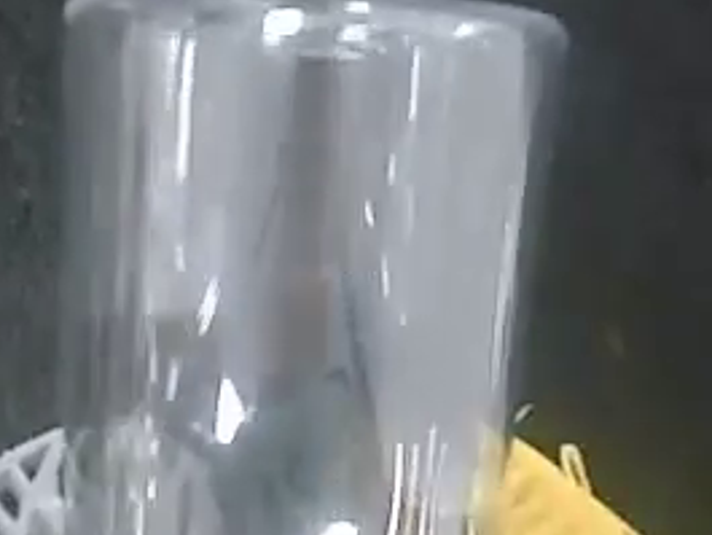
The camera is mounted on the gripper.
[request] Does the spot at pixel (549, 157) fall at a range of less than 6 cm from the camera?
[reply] No
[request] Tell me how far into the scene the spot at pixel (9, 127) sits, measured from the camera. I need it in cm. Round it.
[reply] 13 cm
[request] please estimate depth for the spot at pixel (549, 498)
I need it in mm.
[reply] 140 mm
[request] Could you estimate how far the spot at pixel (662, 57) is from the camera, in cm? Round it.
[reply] 14 cm
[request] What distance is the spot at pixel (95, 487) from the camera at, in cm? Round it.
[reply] 13 cm
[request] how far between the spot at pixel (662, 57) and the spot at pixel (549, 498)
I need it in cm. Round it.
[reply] 5 cm
